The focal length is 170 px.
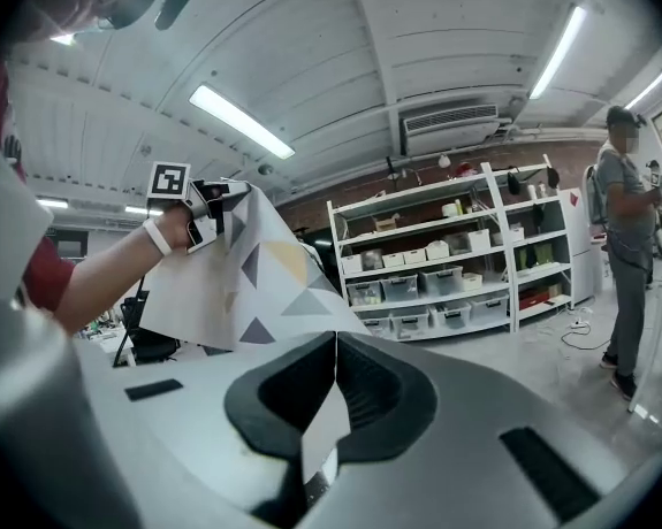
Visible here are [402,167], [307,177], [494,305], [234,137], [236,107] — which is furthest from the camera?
[307,177]

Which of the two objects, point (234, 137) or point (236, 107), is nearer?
point (236, 107)

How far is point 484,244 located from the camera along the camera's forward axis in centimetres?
150.3

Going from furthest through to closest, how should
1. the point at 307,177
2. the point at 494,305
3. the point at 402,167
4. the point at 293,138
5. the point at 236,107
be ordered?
the point at 307,177 → the point at 402,167 → the point at 293,138 → the point at 494,305 → the point at 236,107

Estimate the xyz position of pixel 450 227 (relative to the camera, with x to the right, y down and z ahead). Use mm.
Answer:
(1691, -506, 2115)

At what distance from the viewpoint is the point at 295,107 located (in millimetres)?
1440

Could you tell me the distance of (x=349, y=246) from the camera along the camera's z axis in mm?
2559

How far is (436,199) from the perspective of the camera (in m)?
2.158

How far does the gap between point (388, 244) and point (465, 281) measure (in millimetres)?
1171

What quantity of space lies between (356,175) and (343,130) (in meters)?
0.790

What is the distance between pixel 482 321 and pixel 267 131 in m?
3.013

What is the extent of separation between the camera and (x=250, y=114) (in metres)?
1.117

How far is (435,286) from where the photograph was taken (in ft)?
5.708

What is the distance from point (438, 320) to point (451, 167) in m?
2.200

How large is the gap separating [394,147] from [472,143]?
122.5cm

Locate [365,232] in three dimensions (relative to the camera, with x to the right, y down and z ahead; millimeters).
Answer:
(539, -493, 2648)

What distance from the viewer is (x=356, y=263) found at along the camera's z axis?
2078mm

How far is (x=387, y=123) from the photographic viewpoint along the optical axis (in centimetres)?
184.0

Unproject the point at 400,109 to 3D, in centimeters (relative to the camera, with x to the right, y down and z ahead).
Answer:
(83.8, -189.1, 157.1)

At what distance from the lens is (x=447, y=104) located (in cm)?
136.6

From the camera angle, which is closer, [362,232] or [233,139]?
[233,139]

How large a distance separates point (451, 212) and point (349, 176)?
1672 millimetres

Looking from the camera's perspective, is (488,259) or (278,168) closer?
(488,259)
